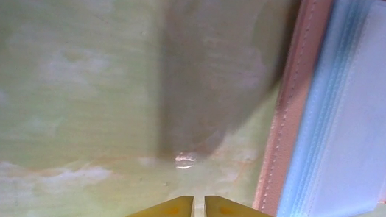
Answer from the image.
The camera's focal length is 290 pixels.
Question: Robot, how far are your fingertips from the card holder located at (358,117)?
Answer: 2.8 in.

